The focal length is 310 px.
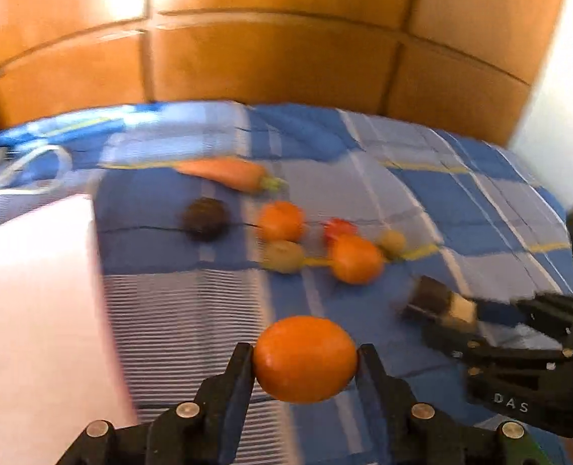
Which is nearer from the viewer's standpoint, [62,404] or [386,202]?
[62,404]

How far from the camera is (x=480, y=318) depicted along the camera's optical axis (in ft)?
0.64

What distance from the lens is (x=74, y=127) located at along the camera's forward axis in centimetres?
38.1

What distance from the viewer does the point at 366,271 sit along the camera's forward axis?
223 mm

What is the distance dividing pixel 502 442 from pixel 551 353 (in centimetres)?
10.7

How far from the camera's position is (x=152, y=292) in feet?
0.69

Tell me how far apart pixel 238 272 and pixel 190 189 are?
0.388 ft

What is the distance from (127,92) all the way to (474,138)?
0.68 meters

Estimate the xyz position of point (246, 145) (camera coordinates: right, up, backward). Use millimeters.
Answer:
(-48, 104, -356)

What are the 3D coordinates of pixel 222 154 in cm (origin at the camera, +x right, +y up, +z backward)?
(-7.4, 9.2, -34.6)

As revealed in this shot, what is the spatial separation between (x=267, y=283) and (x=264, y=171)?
0.12m

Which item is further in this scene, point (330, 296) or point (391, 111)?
point (391, 111)

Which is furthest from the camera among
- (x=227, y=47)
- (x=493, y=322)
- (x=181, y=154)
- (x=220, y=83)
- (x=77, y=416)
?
(x=220, y=83)

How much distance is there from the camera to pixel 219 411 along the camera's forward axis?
0.236 ft

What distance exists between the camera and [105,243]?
0.779ft

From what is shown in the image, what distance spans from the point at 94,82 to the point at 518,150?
34.50 inches

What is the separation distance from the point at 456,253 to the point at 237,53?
1.285 ft

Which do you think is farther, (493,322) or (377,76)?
(377,76)

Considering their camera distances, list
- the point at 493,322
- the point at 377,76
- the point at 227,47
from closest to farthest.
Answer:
1. the point at 493,322
2. the point at 227,47
3. the point at 377,76

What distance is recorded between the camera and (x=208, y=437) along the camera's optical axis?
0.06 meters

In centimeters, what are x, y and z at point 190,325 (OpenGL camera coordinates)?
(-6.6, -6.1, -19.5)

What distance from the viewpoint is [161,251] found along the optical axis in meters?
0.24

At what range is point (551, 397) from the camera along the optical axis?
0.277 feet
